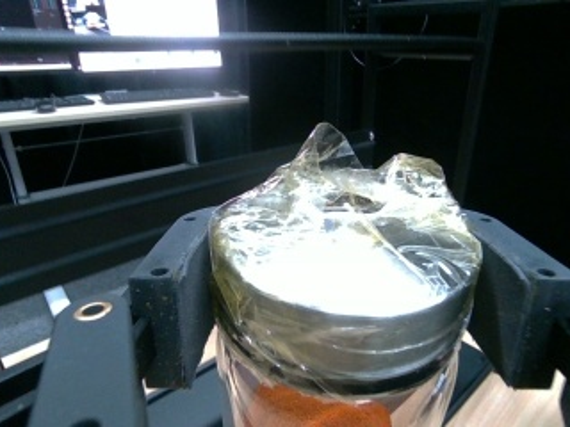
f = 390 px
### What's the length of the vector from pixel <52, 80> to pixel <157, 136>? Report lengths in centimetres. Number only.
42.9

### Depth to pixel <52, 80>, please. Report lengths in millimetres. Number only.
1453

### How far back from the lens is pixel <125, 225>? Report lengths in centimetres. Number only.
25.1

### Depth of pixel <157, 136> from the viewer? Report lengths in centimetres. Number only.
170.8

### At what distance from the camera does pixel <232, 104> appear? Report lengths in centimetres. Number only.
147.0

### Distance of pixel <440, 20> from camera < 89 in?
Yes.

